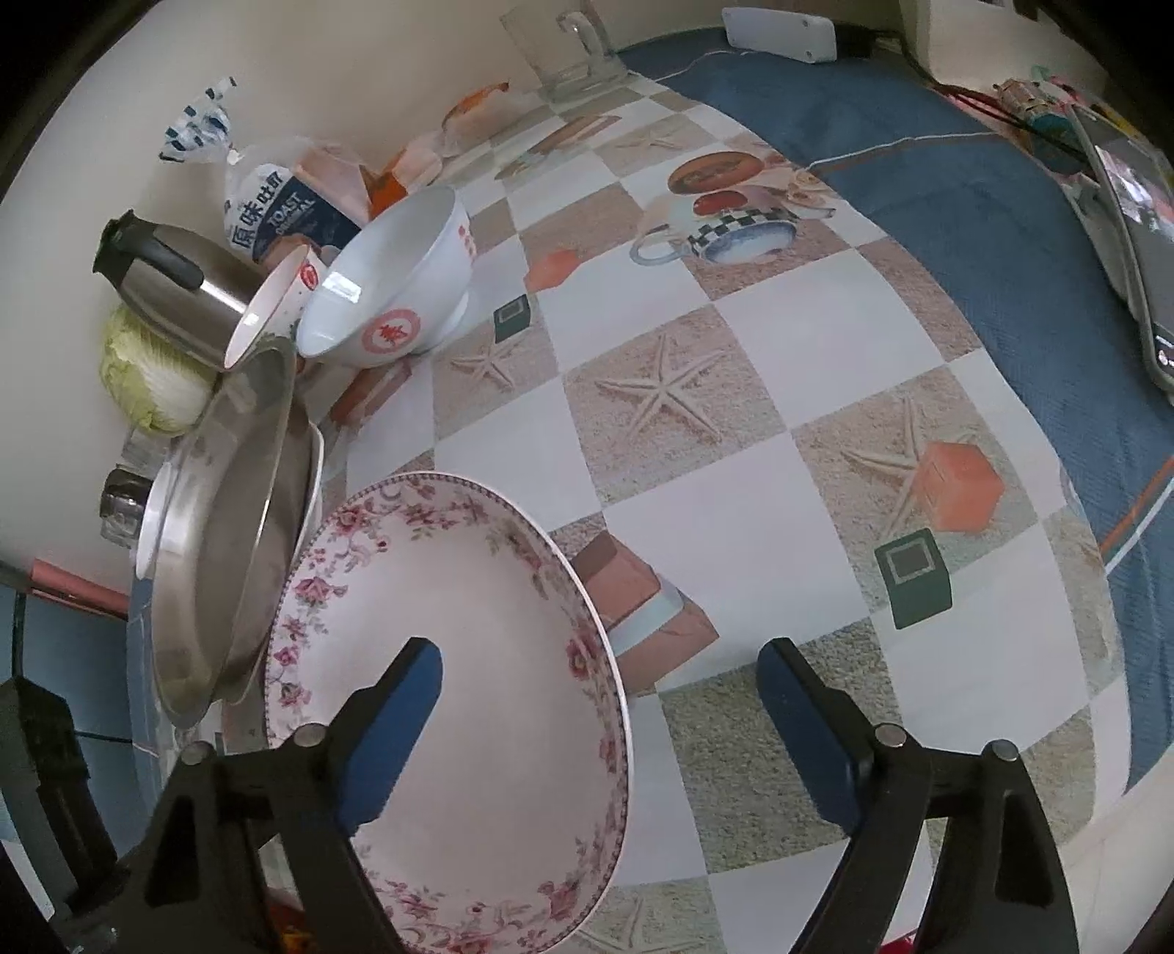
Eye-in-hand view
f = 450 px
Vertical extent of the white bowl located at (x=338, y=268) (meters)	0.055
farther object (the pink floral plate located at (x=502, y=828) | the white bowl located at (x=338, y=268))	white bowl
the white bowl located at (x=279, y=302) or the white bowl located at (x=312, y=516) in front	white bowl located at (x=312, y=516)
